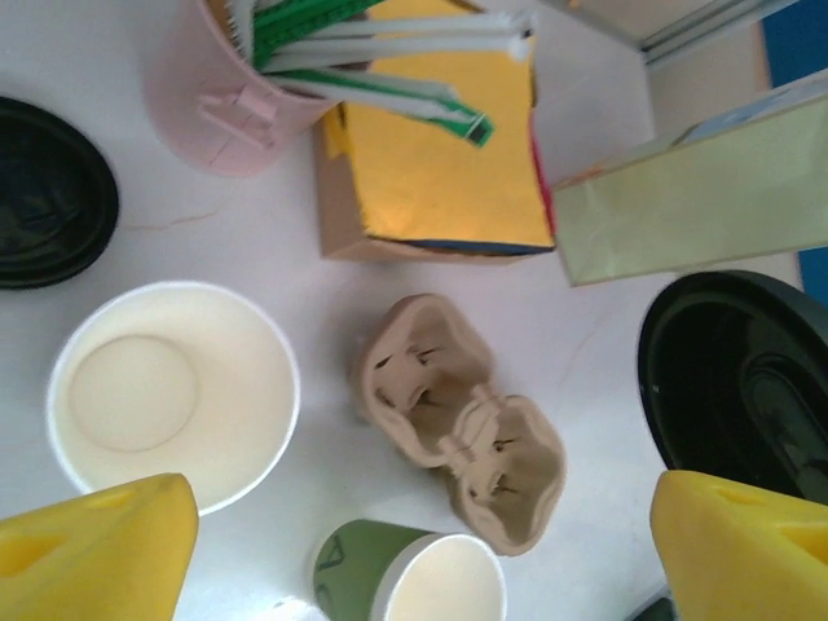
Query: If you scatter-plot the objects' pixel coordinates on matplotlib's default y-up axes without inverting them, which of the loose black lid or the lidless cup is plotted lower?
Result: the loose black lid
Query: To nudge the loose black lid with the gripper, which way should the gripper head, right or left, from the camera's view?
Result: left
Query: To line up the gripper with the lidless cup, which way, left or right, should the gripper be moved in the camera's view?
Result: left
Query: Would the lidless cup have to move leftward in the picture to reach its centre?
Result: no
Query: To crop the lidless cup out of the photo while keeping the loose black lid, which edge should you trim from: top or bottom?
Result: bottom
